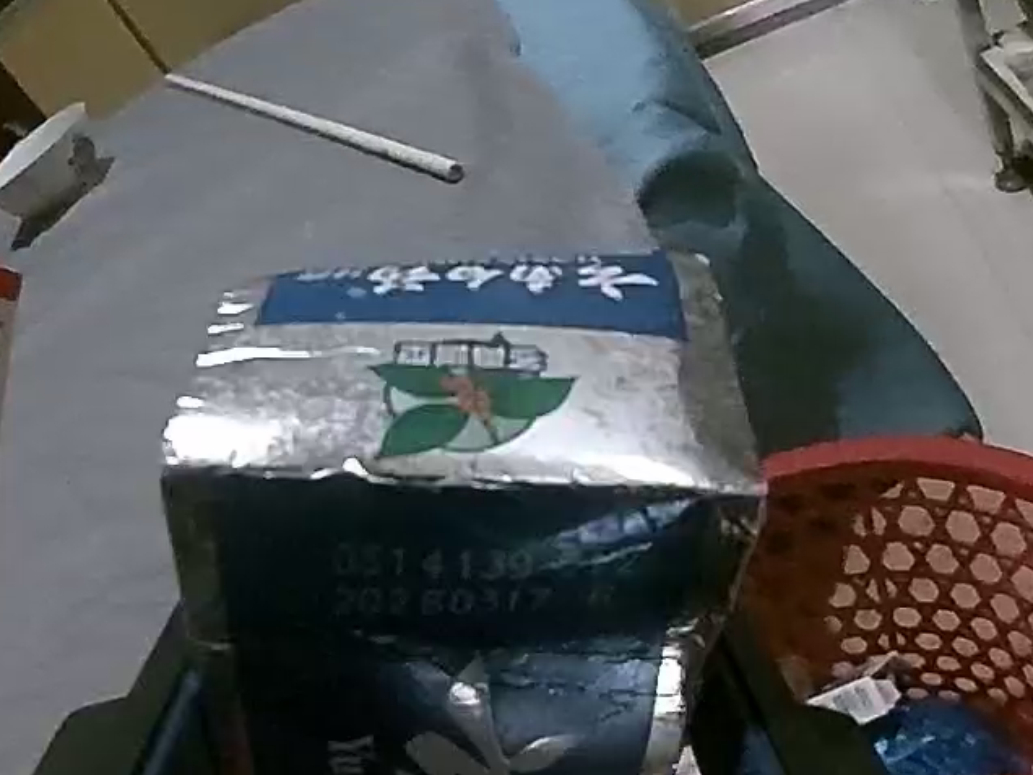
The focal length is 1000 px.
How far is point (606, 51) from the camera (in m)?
0.467
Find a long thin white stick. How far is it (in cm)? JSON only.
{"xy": [346, 135], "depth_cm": 55.7}
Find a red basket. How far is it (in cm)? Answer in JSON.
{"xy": [1014, 588], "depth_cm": 28.6}
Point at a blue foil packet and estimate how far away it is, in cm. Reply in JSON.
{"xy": [463, 501], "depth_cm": 8.5}
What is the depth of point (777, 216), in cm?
41.7
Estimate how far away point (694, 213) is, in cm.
36.4
